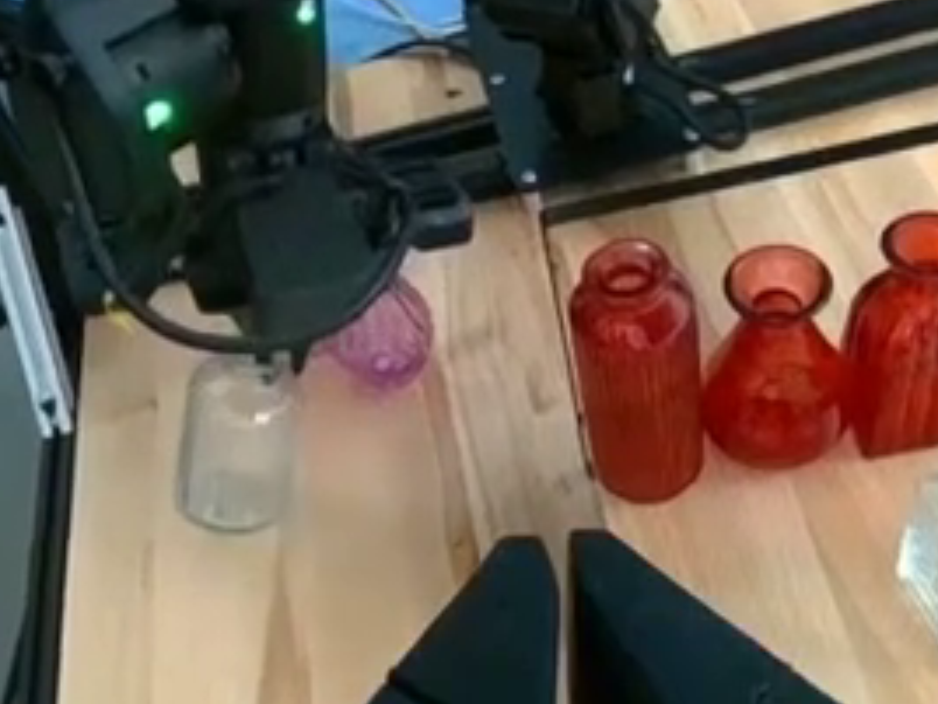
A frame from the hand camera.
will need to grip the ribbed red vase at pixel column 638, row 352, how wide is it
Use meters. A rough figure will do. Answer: ~0.05 meters.
